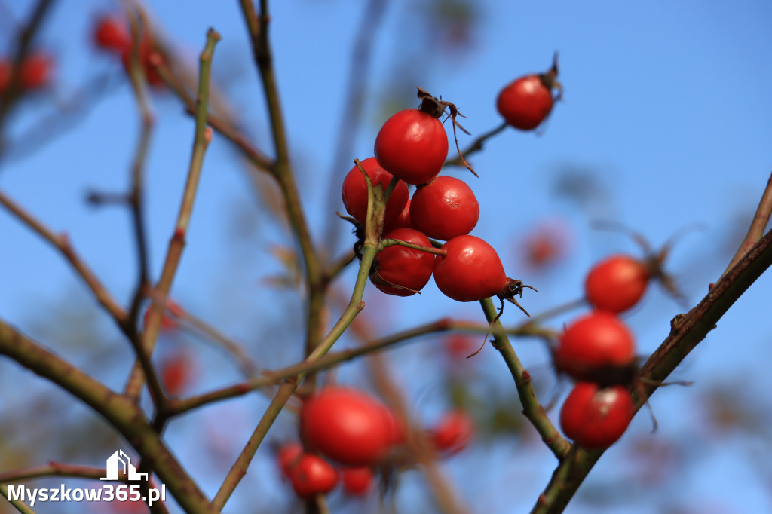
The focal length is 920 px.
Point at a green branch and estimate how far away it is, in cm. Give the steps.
Position in the image: (182, 217)
Edge pixels: (138, 396), (219, 35)
Size in the image = √((219 − 138)² + (396 − 35)²) = 370 px
True size ≈ 8.3 cm
Depth = focal length × true size ÷ size in the image = 920 × 8.3 ÷ 370 = 20.6 cm
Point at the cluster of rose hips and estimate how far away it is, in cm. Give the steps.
Position in the image: (437, 200)
Edge pixels: (409, 295), (455, 109)
Size in the image = √((455 − 409)² + (295 − 109)²) = 192 px
True size ≈ 4.0 cm
Depth = focal length × true size ÷ size in the image = 920 × 4.0 ÷ 192 = 19.2 cm
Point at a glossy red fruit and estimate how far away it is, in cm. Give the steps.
Position in the image: (346, 426)
Edge pixels: (302, 406), (389, 446)
Size in the image = √((389 − 302)² + (446 − 406)²) = 96 px
True size ≈ 1.6 cm
Depth = focal length × true size ÷ size in the image = 920 × 1.6 ÷ 96 = 15.3 cm
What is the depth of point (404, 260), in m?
0.188
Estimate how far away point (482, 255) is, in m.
0.184
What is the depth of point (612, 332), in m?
0.166
